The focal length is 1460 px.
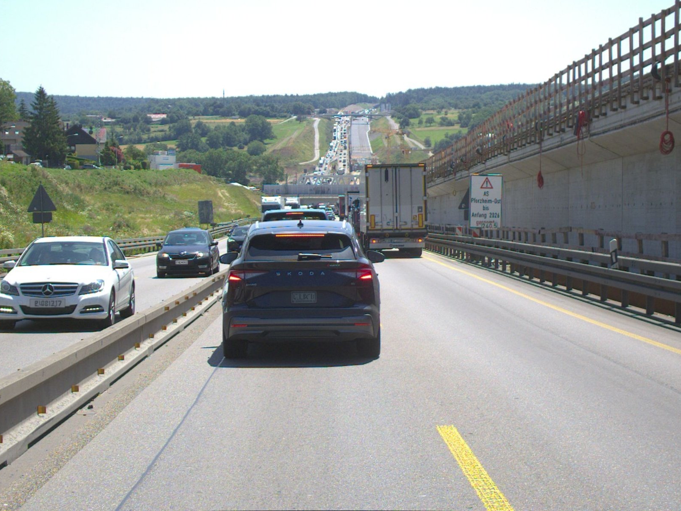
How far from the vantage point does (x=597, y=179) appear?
50.3 metres

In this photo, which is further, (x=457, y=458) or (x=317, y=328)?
(x=317, y=328)

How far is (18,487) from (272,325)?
23.6 ft

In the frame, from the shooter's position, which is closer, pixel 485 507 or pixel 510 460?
pixel 485 507

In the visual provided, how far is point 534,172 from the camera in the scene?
6563cm

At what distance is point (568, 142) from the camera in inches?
1964

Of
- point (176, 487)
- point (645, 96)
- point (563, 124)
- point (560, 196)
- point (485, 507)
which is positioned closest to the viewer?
point (485, 507)

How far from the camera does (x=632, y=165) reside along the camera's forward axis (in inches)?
1734

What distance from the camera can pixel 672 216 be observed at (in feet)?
127

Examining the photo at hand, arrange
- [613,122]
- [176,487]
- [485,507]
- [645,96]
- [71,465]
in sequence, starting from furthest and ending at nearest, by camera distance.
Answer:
[613,122] > [645,96] > [71,465] > [176,487] > [485,507]

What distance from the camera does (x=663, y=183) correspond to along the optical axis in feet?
131

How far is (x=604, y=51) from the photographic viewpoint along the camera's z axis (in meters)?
41.7

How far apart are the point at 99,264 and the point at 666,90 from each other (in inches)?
625

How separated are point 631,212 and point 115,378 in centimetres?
3249

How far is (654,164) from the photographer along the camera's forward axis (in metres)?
41.0

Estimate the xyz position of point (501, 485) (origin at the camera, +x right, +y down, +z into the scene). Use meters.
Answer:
(0.95, 1.35, 8.63)

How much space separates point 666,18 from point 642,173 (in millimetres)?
9494

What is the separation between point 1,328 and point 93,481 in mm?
13861

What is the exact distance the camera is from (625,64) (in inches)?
1536

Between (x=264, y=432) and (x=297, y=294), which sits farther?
(x=297, y=294)

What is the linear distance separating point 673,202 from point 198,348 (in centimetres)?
2318

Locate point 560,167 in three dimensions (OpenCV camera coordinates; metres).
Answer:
(8.65, -3.45, 57.36)

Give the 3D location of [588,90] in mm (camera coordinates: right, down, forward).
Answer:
(7650, -5081, 45211)
